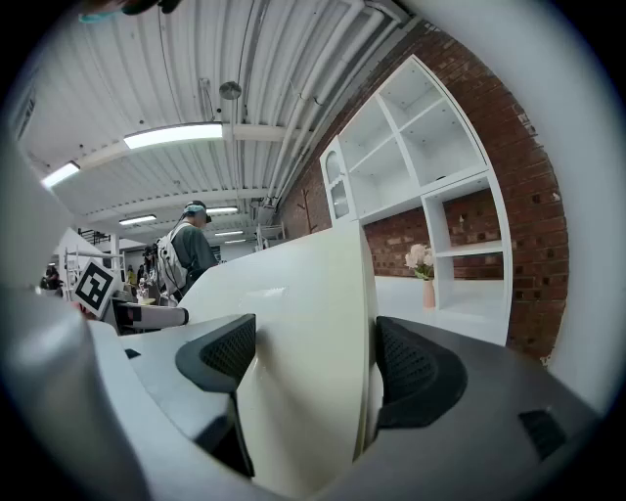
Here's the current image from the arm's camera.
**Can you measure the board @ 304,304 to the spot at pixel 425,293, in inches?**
Around 29.0 inches, point to point.

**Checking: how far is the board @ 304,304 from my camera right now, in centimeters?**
About 9.7 centimeters.

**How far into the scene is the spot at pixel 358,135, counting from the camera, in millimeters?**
Close to 916 millimeters.

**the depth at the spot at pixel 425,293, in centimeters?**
58.7 centimeters, roughly.

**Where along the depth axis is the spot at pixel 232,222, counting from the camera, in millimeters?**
The depth is 4285 millimeters.

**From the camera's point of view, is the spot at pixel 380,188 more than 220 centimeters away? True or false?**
False.

